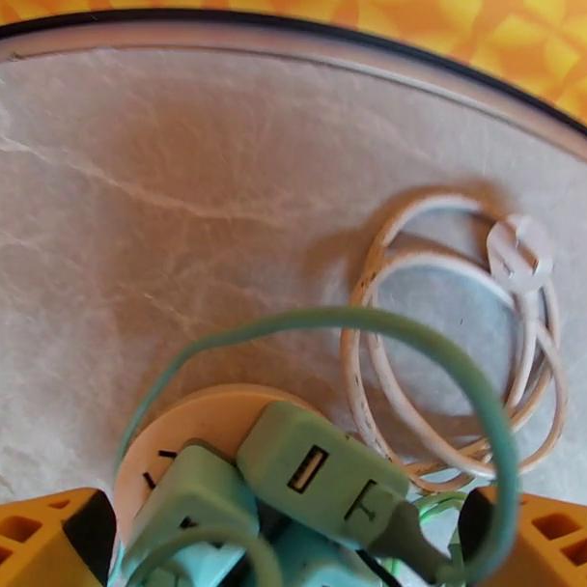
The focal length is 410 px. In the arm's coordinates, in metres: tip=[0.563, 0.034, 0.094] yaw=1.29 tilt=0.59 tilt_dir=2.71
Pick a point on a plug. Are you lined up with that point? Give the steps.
Plug: at (202, 489)
Spot straight below the gripper: (288, 500)
Gap right in the picture ≈ -0.022 m
Gap up in the picture ≈ 0.003 m
Picture right, in the arm's axes = (cos(yaw), sin(yaw)) = (cos(1.29), sin(1.29)) = (0.277, 0.961)
Picture up, in the arm's axes = (-sin(yaw), cos(yaw)) = (-0.961, 0.277)
Move = gap right × picture right + gap up × picture up = -0.022 × (0.277, 0.961) + 0.003 × (-0.961, 0.277) = (-0.009, -0.020) m
New position = tip + move = (0.563, 0.034) + (-0.009, -0.020) = (0.554, 0.014) m
Length of the move = √((-0.009)² + (-0.020)²) = 0.022 m
Lined up (within 0.02 m)? 0.022 ≥ 0.02, so no
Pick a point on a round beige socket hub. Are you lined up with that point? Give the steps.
Round beige socket hub: at (218, 414)
Spot straight below the gripper: (288, 500)
Gap right in the picture ≈ -0.018 m
Gap up in the picture ≈ 0.019 m
Picture right, in the arm's axes = (cos(yaw), sin(yaw)) = (cos(1.29), sin(1.29)) = (0.277, 0.961)
Picture up, in the arm's axes = (-sin(yaw), cos(yaw)) = (-0.961, 0.277)
Move = gap right × picture right + gap up × picture up = -0.018 × (0.277, 0.961) + 0.019 × (-0.961, 0.277) = (-0.023, -0.012) m
New position = tip + move = (0.563, 0.034) + (-0.023, -0.012) = (0.540, 0.022) m
Length of the move = √((-0.023)² + (-0.012)²) = 0.026 m
Lined up (within 0.02 m)? 0.026 ≥ 0.02, so no
